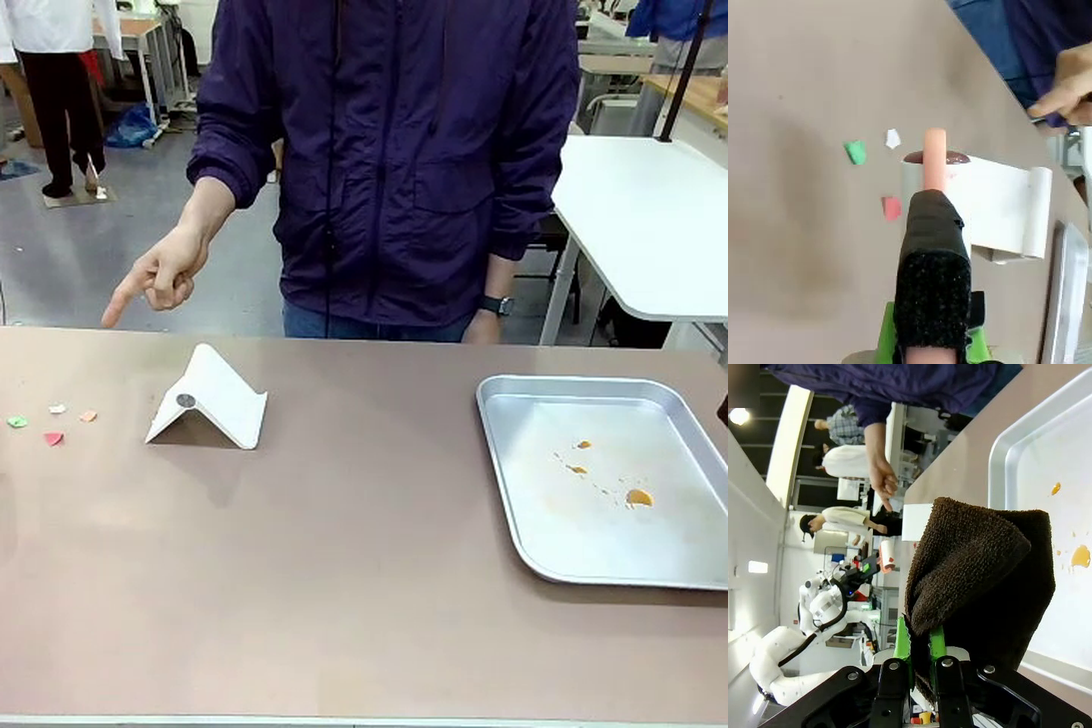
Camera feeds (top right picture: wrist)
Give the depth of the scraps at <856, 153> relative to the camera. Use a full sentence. From the viewpoint of this photo, the scraps at <856, 153> are 33.1cm away.
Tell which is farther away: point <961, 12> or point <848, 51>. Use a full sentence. Of point <961, 12> and point <848, 51>, the one sitting further away is point <961, 12>.
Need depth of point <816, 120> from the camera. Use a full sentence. The distance from the camera to point <816, 120> comes out to 29.8cm.
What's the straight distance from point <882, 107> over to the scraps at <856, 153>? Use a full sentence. A straight line from point <882, 107> to the scraps at <856, 153> would be 5.7cm long.
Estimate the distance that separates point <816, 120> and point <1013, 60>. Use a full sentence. As the crow flies, point <816, 120> to point <1013, 60> is 55.3cm.
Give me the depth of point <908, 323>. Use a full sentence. Point <908, 323> is at a depth of 10.1cm.
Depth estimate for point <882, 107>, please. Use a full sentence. Point <882, 107> is at a depth of 36.4cm.
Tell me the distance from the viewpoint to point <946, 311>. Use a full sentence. From where the picture was taken, point <946, 311> is about 10.1cm away.
